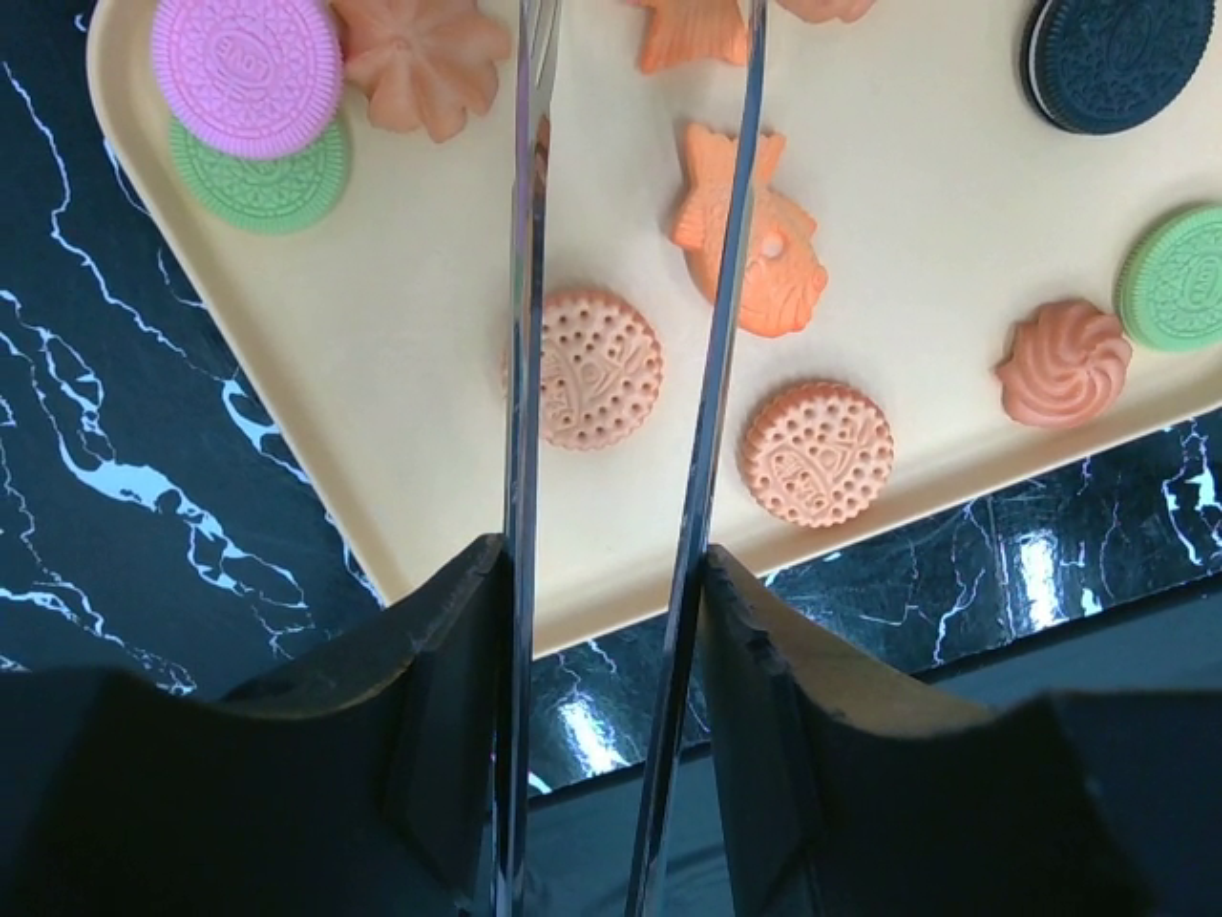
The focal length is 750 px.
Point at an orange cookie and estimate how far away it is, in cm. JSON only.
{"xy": [816, 457], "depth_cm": 23.5}
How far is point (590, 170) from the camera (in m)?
0.208
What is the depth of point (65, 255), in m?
0.208
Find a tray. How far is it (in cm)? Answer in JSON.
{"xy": [965, 214], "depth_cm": 22.1}
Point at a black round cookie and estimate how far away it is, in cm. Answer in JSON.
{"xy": [1104, 65], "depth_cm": 19.6}
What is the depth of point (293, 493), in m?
0.241
